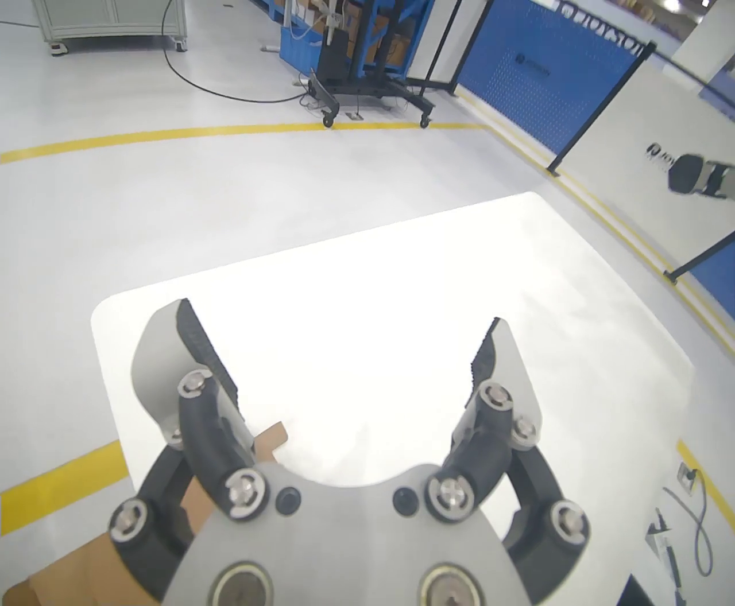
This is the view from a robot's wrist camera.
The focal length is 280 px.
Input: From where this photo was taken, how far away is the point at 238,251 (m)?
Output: I'd say 1.144m.
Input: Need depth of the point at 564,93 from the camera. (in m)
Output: The point at 564,93 sits about 2.302m away.
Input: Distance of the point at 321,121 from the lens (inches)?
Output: Around 76.1in.
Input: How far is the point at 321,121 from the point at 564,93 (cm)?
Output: The distance is about 226.7cm.
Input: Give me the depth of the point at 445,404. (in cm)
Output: 33.5cm, roughly.
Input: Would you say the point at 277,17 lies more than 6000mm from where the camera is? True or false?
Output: false
